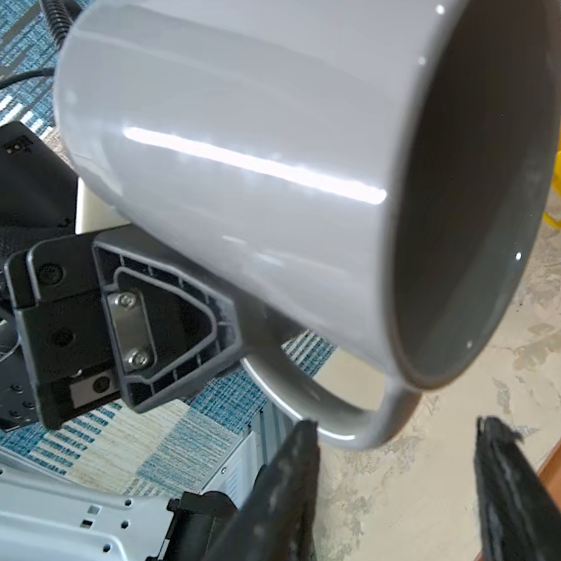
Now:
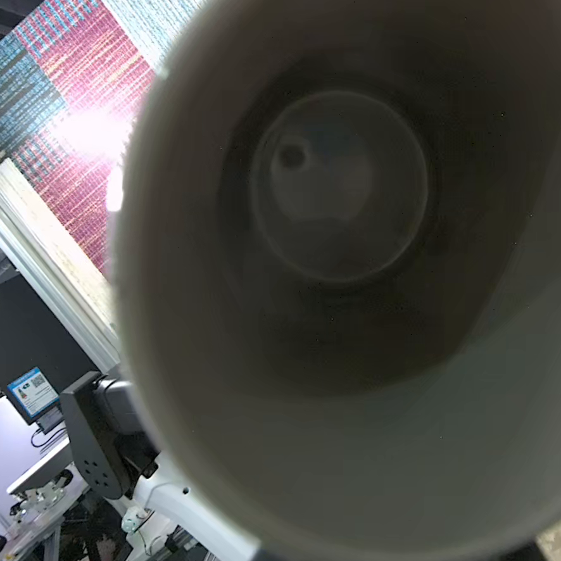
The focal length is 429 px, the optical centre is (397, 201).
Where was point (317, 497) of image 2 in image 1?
on the gripper
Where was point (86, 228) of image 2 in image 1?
out of view
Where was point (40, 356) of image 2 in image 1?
out of view
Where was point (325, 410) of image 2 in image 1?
moved
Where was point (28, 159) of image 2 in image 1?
out of view
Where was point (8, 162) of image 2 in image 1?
out of view
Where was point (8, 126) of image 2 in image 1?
out of view
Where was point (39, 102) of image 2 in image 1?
out of view
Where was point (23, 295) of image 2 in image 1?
out of view
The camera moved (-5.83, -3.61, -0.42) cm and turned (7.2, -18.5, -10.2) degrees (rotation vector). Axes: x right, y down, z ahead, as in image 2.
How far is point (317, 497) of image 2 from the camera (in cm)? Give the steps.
Match in image 1: it moves with the camera, so can't triangulate
Depth ~ 5.6 cm
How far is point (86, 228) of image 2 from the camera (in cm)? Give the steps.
Match in image 1: out of view, so can't triangulate
Depth ~ 71.4 cm
